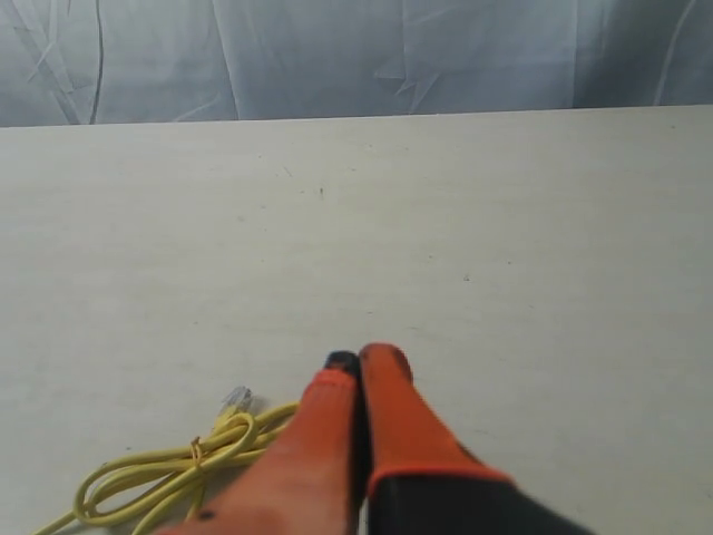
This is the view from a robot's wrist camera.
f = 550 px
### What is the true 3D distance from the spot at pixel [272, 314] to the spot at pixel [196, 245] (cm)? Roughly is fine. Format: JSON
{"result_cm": 12}

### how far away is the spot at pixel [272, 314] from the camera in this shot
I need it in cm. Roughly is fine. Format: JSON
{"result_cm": 40}

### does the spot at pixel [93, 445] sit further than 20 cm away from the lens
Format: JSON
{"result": true}

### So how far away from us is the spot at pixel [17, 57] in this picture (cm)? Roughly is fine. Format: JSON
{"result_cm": 77}

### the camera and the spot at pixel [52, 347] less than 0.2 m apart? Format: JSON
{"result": false}

